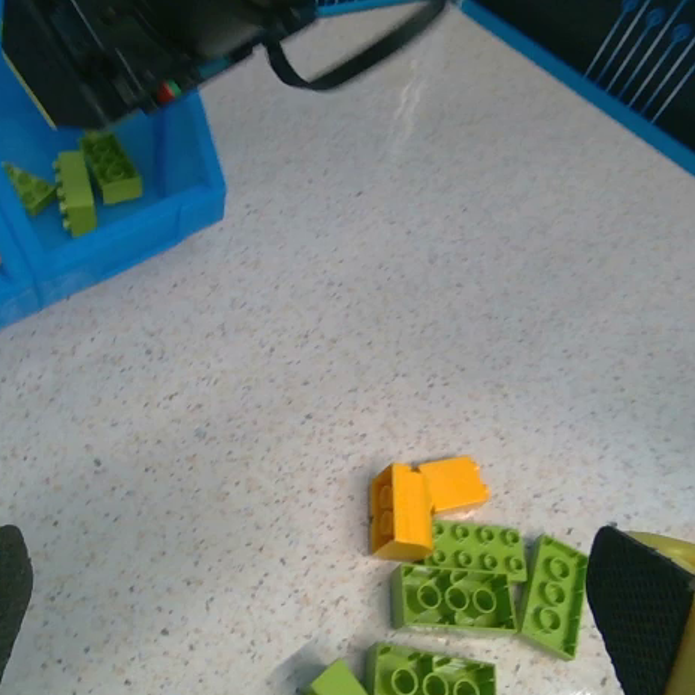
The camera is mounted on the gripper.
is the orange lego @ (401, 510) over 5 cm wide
No

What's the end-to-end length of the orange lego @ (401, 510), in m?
0.054 m

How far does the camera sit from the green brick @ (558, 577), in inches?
13.5 in

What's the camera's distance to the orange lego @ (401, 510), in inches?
12.9 in

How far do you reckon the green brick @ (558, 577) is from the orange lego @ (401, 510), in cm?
10.8 cm

